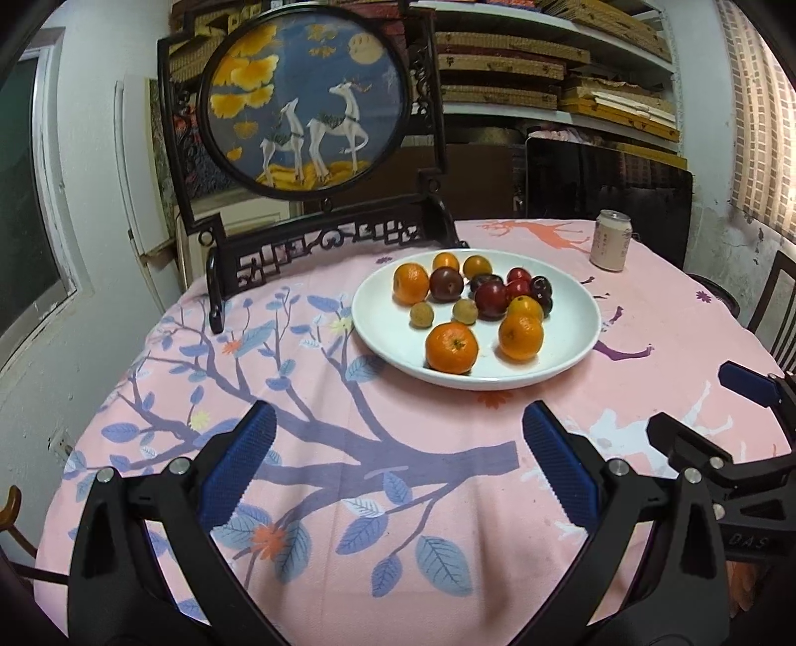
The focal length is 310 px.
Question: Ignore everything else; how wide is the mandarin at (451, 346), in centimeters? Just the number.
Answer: 3.8

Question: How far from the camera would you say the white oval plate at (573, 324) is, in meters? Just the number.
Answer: 0.283

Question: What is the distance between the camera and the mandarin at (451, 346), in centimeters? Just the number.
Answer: 20.7

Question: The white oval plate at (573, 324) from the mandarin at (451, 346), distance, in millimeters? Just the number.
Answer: 165

